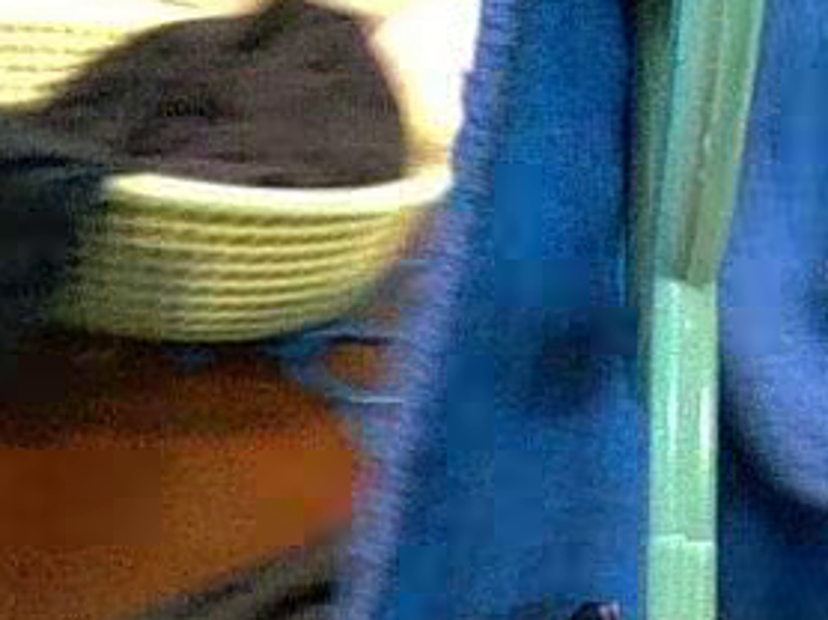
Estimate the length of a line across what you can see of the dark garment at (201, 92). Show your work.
True span ~ 16.4 cm
Opposite edges: (58, 92), (391, 92)
Span in pixels = 391 - 58 = 333 px
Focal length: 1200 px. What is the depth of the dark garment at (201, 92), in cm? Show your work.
Depth = focal length * true span / span in pixels = 1200 * 16.4 / 333 = 59.1 cm
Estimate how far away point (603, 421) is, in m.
0.118
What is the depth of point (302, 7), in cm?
63.6
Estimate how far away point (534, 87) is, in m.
0.099
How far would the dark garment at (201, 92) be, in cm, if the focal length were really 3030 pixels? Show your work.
Depth = focal length * true span / span in pixels = 3030 * 16.4 / 333 = 149.2 cm
